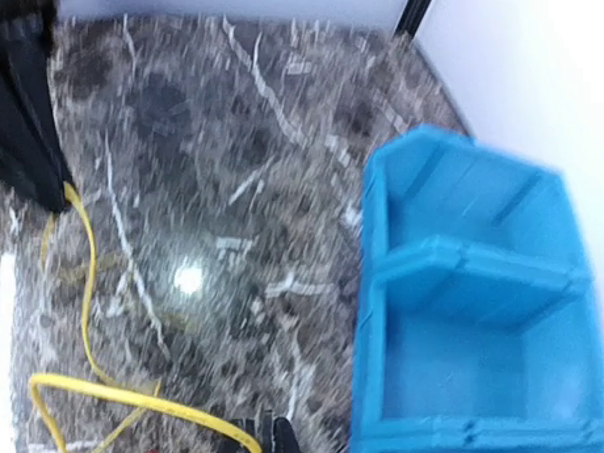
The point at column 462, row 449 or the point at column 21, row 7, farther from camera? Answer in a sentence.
The point at column 462, row 449, it's more distant.
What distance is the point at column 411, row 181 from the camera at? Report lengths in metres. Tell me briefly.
About 0.515 metres from the camera.
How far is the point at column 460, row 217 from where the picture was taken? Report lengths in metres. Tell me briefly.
0.553 metres.
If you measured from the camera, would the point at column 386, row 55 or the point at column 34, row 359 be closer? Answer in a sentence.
The point at column 34, row 359 is the nearer one.
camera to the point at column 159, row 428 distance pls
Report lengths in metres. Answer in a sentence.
I'd estimate 0.345 metres.
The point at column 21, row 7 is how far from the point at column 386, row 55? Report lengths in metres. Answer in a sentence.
I'd say 0.689 metres.
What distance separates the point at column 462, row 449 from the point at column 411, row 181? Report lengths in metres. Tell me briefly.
About 0.306 metres, straight-line.
